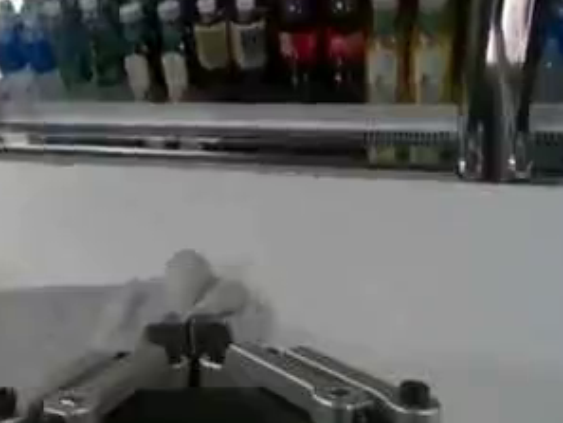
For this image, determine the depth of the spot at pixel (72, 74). 116.4 cm
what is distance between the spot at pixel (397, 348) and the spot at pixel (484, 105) 82.5 cm
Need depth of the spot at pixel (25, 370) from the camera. 21.5 cm
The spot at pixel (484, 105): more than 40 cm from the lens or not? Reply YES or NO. YES
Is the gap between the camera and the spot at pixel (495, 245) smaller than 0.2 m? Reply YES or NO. NO
